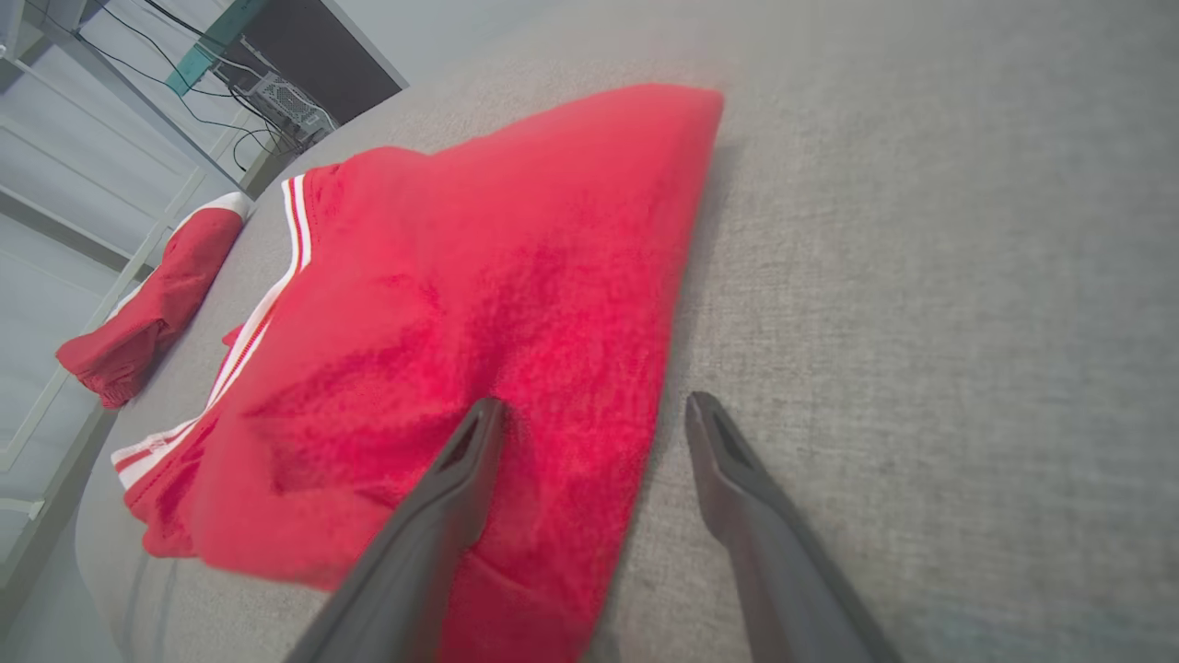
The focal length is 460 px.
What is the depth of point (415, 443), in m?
0.11
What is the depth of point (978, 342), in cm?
7.7
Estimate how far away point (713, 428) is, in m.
0.09
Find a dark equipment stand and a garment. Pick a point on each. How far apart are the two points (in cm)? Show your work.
Dark equipment stand: pixel (808, 620), depth ≈ 5.6 cm
Garment: pixel (108, 355), depth ≈ 33.5 cm
Gap across the image ≈ 39.7 cm
Depth gap = 33.5 - 5.6 = 27.9 cm
Total distance = sqrt(gap across the image^2 + depth gap^2) = sqrt(39.7^2 + 27.9^2) = 48.5 cm
